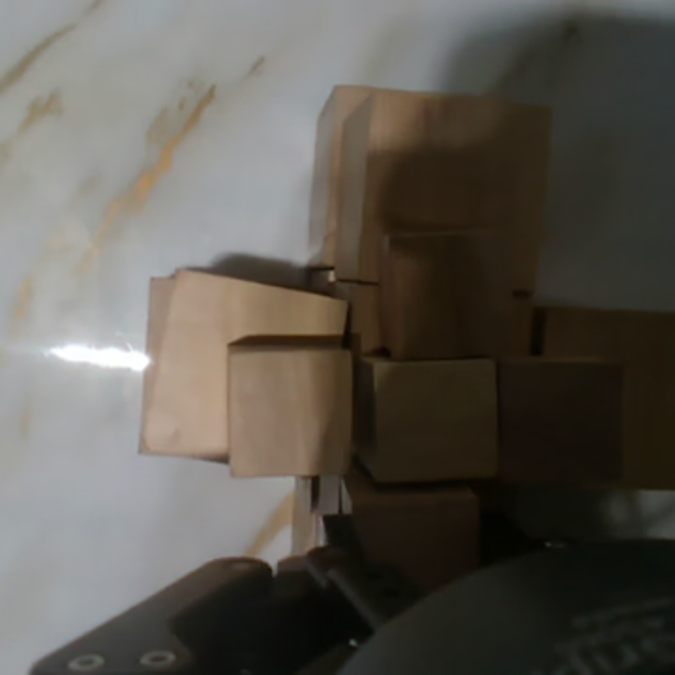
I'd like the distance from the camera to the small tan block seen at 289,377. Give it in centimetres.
~20.7 centimetres.

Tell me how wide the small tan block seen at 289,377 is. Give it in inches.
~1.2 inches.

